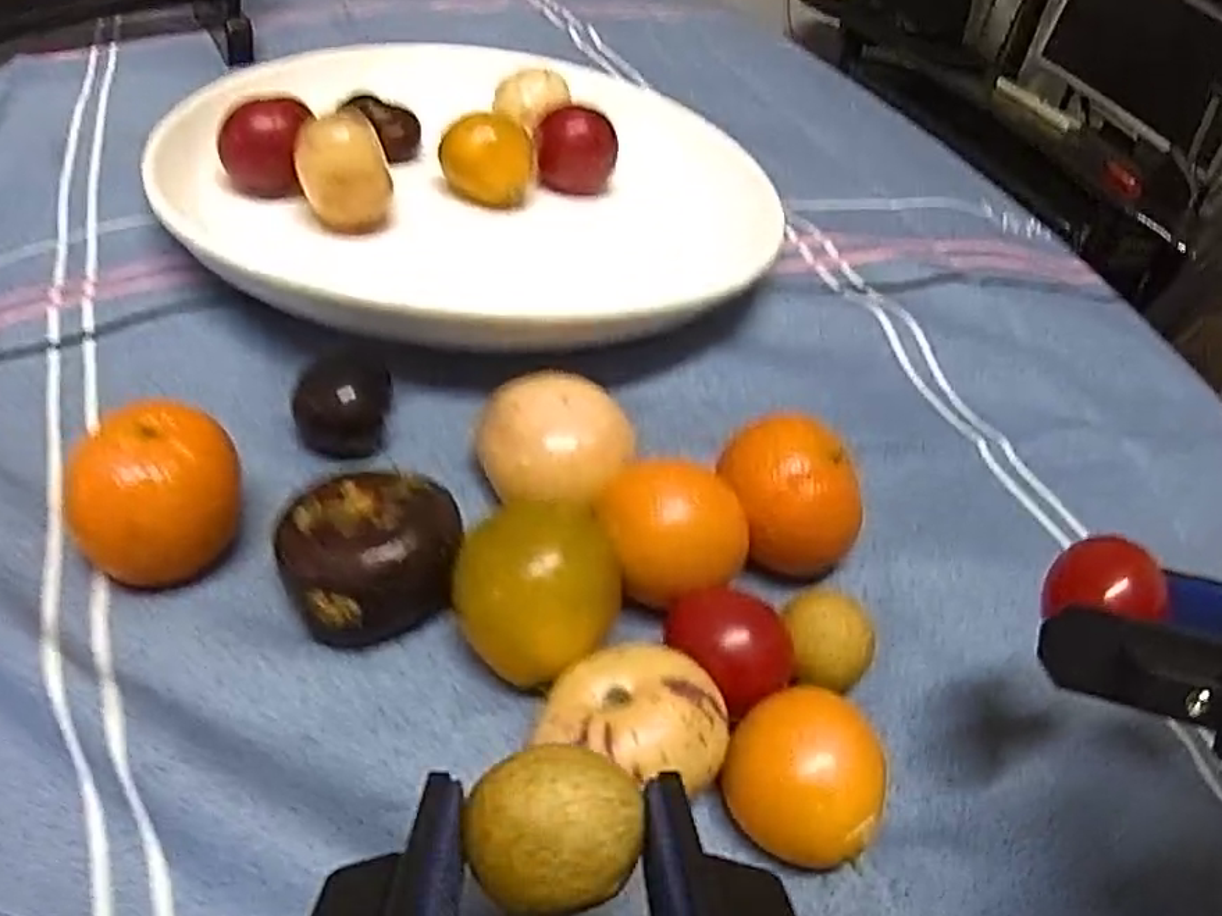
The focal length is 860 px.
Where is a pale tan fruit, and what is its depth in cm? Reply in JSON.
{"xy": [552, 822], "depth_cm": 11.0}
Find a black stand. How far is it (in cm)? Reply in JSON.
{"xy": [59, 11], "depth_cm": 39.4}
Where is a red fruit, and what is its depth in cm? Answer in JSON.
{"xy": [259, 131], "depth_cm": 28.8}
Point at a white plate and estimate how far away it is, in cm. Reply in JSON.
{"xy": [684, 231], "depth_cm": 34.1}
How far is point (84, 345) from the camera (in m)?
0.253
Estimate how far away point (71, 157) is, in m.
0.328
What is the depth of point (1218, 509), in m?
0.301
